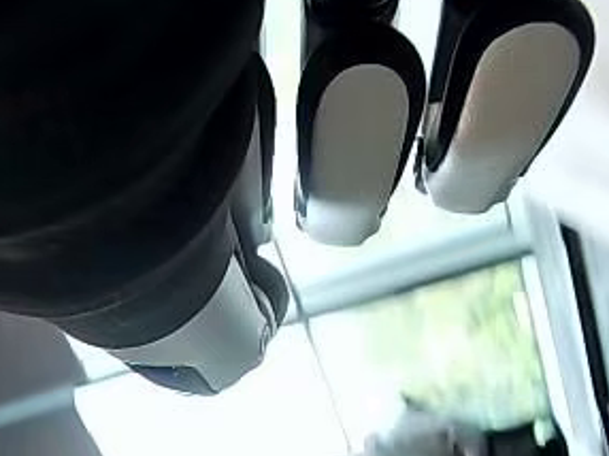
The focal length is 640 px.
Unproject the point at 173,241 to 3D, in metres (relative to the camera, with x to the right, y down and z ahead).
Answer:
(-0.015, 0.002, 0.071)

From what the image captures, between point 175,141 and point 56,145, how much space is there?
1.3 cm

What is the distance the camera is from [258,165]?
93 mm

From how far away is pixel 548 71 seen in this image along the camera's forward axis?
9.7cm

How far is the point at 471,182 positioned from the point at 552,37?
0.030 meters

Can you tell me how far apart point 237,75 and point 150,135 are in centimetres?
1.4

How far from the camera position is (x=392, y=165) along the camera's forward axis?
0.106m

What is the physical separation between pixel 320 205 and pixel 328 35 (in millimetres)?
31

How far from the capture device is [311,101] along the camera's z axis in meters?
0.093

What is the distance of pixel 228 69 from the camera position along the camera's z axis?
0.062 meters

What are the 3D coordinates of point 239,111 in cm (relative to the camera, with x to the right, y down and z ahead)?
(-0.8, -1.4, 7.5)

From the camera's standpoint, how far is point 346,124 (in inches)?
3.81

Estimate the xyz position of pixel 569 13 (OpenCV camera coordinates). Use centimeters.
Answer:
(3.6, -2.9, 9.1)

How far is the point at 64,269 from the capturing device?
2.58 inches

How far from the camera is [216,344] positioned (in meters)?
0.102

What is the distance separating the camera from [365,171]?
106 mm
